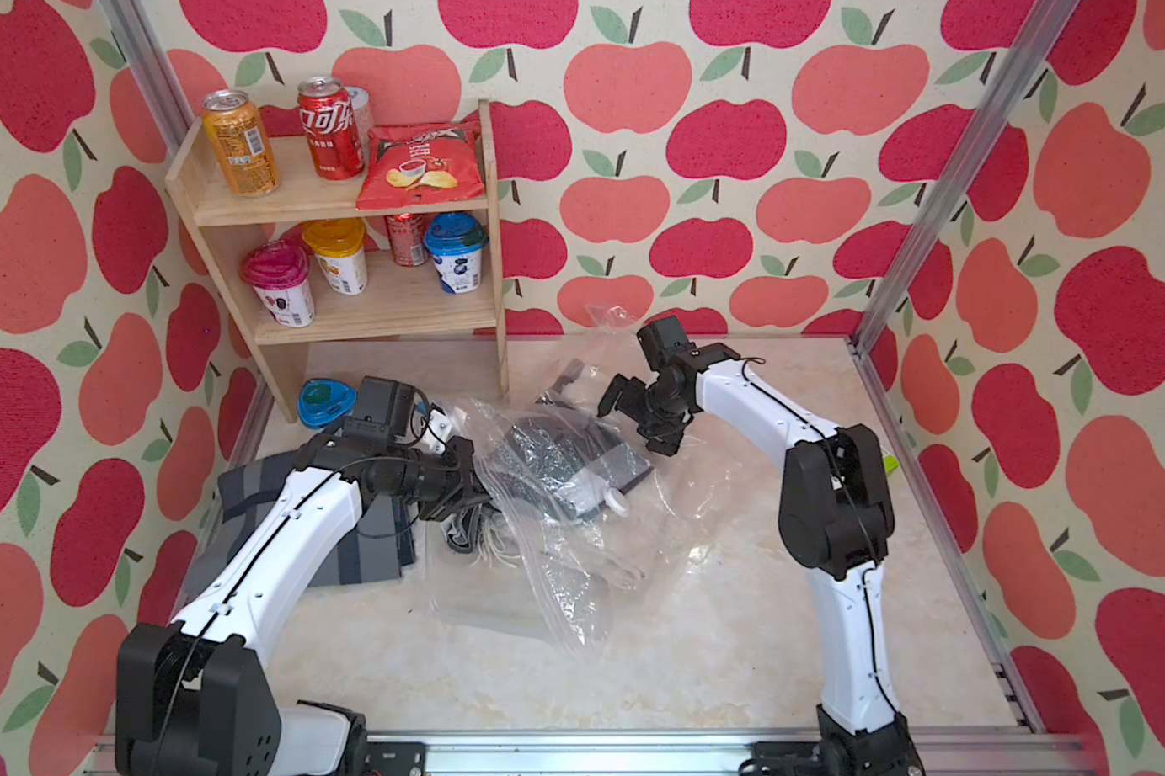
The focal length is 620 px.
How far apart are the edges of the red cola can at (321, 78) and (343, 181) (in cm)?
12.4
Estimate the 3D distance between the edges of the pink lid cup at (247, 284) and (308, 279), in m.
0.085
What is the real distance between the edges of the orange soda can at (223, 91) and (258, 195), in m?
0.120
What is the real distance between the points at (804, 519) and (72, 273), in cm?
85.8
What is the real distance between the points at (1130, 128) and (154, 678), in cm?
110.3
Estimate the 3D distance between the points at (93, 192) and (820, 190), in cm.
106.1
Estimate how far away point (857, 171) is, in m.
1.002
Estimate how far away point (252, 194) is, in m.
0.793
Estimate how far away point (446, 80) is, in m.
0.901
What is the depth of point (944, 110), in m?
0.919
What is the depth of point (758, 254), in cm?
113.1
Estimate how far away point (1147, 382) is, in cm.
68.0
